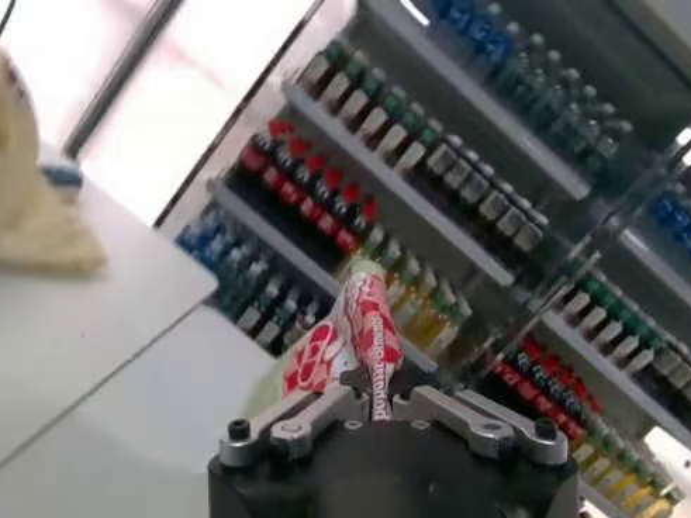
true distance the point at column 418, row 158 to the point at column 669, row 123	72 cm.
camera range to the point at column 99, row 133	203 cm.
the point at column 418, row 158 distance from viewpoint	137 cm.
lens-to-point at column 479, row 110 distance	139 cm.
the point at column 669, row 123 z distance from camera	132 cm.
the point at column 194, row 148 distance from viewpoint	201 cm.
